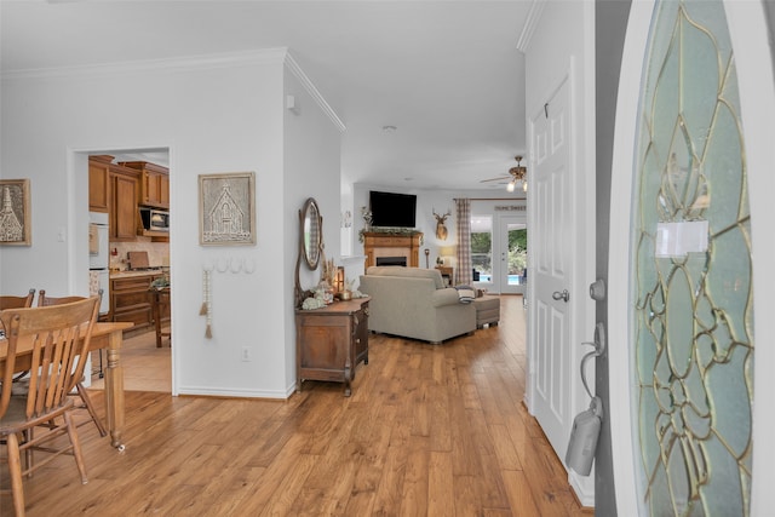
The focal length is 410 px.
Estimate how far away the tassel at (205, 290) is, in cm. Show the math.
Edges: (207, 270), (203, 316)
True size ≈ 36.2 cm
Apparent size = sqrt((207 - 203)^2 + (316 - 270)^2) = 46 px
Distance = focal length * true size / apparent size = 410 * 36.2 / 46 = 322.7 cm
